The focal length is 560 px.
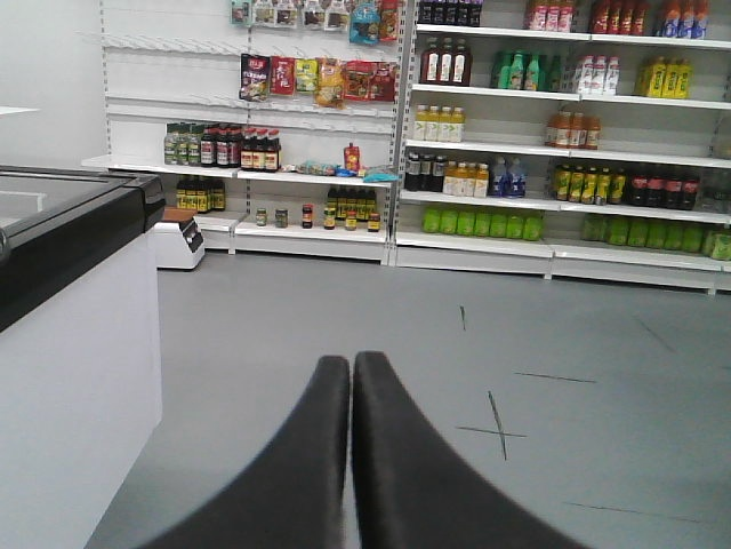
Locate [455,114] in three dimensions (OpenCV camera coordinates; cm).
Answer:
(56.2, -74.3, 306.6)

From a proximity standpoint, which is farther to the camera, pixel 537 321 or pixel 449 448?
pixel 537 321

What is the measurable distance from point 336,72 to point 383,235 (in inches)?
38.84

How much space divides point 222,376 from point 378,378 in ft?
6.318

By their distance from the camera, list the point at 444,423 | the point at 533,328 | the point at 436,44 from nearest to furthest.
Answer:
1. the point at 444,423
2. the point at 533,328
3. the point at 436,44

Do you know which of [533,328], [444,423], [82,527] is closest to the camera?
[82,527]

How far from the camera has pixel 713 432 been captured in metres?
1.821

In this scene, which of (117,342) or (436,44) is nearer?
(117,342)

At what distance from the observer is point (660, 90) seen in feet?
9.888

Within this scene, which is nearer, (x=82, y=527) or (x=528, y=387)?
(x=82, y=527)

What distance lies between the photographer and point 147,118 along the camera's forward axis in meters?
3.522

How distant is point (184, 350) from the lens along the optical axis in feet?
6.951

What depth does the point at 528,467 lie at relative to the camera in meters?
1.593

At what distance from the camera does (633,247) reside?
3.346 m

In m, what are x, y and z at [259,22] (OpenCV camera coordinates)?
(-0.528, -1.322, 3.265)

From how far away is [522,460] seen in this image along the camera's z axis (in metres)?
1.621

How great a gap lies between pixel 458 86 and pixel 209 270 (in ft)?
5.420

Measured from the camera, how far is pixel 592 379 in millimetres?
2108

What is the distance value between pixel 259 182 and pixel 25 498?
297.7cm

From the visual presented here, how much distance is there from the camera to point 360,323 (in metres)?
2.450

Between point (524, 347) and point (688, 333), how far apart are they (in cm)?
84.3

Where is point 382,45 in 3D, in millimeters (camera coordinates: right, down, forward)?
(177, -1198, 3281)

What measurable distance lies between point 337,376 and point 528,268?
323.3cm
